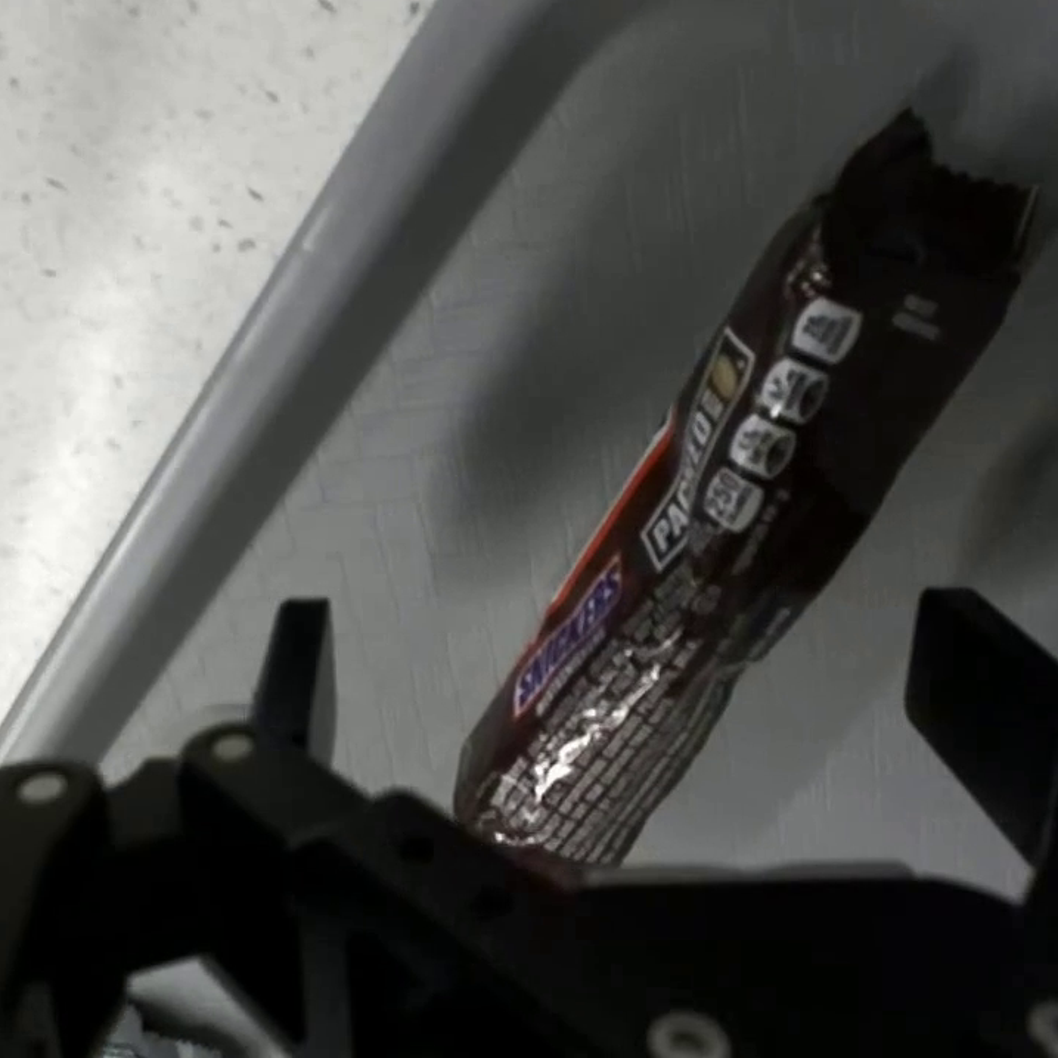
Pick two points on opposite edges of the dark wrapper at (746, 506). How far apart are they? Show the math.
Real size ≈ 3.4 cm
Endpoints: (653, 444), (837, 567)
Apparent size = √((837 − 653)² + (567 − 444)²) = 221 px
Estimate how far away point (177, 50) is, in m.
0.165
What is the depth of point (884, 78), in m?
0.151
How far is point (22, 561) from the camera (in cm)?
21.2
